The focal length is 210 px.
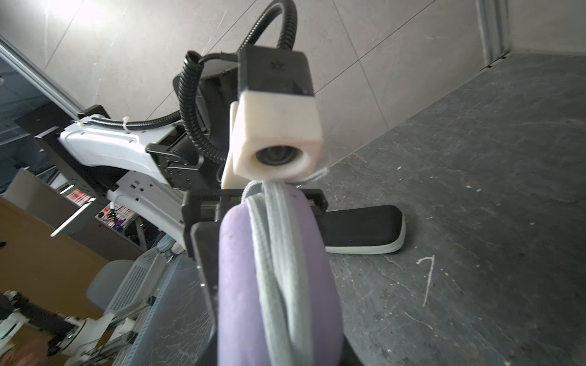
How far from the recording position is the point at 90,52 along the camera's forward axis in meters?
0.540

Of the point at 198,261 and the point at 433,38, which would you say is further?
the point at 433,38

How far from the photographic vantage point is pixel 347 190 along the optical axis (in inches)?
19.52

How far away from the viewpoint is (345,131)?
640 mm

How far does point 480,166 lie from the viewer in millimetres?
336

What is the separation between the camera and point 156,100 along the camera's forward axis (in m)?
0.598

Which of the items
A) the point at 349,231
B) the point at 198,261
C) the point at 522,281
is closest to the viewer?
the point at 198,261

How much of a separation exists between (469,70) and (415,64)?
5.70 inches

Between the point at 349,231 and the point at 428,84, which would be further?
the point at 428,84

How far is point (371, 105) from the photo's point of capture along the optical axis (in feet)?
1.971

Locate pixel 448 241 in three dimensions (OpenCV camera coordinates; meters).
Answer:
(0.239, 0.077, 0.294)

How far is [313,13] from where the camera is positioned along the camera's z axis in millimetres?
499

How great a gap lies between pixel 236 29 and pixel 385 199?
0.518m

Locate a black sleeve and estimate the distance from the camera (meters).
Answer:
(364, 228), 0.353 meters

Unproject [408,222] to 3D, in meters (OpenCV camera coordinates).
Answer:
(0.216, 0.062, 0.349)

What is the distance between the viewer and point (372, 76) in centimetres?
56.3

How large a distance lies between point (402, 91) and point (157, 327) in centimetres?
95.7

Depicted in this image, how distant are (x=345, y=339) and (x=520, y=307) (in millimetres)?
283
